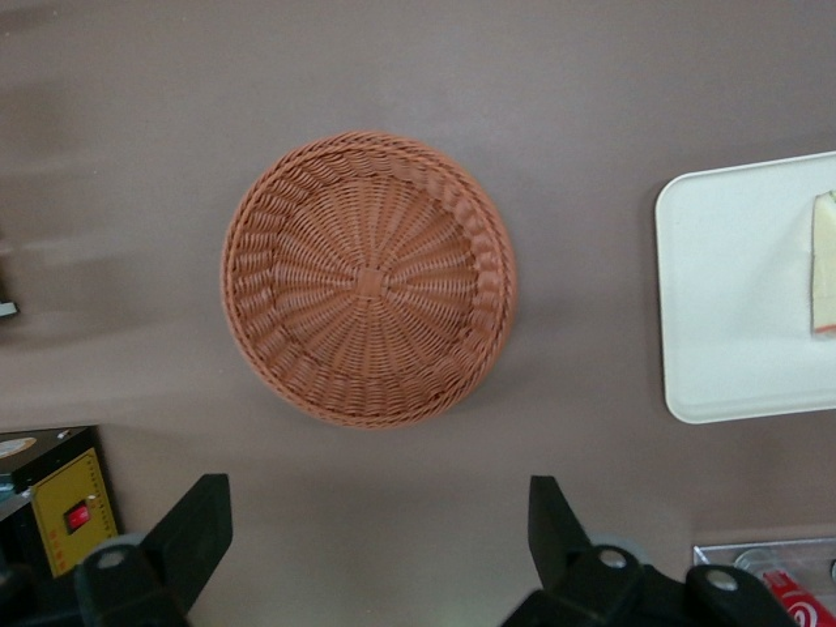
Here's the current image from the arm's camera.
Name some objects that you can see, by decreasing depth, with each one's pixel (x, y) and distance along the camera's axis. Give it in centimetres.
- black and yellow device: [56, 506]; 53.9 cm
- brown wicker basket: [369, 280]; 53.8 cm
- white rectangular tray: [734, 243]; 51.6 cm

